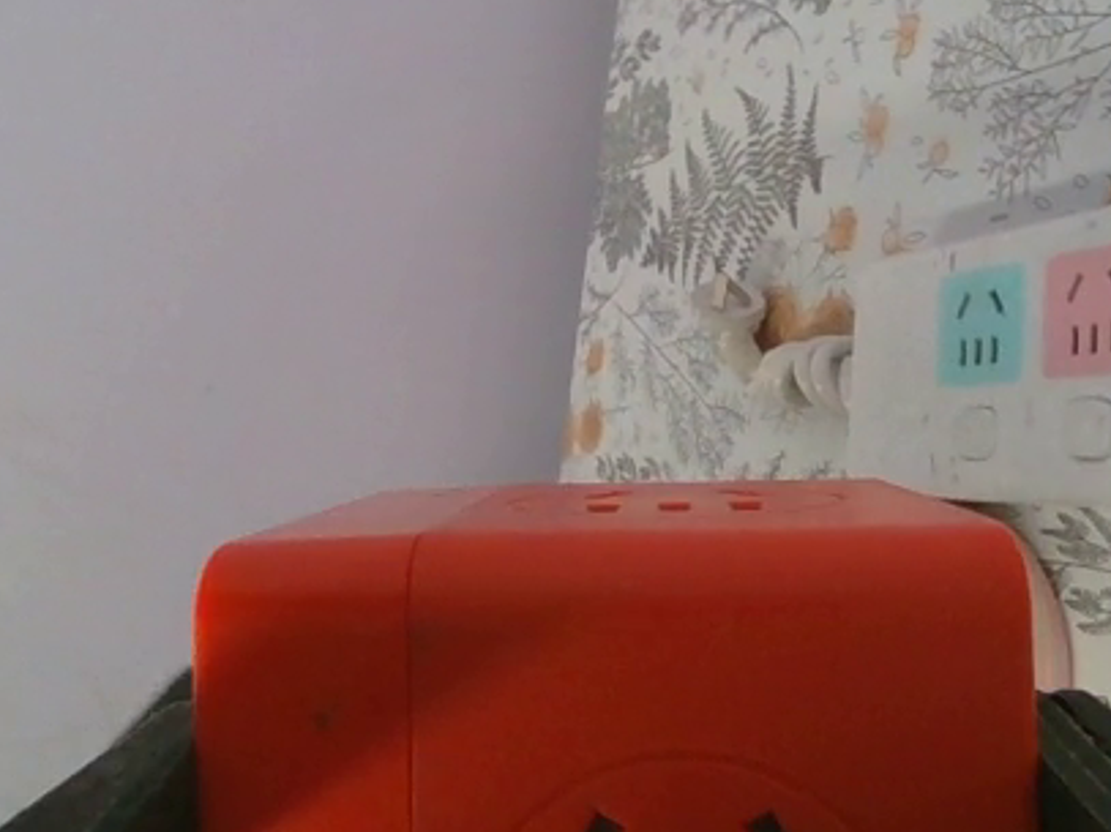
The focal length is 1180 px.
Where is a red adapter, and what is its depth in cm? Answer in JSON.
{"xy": [618, 740], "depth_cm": 8.2}
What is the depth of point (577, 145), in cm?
74.3
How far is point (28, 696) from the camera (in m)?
0.60
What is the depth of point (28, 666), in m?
0.60
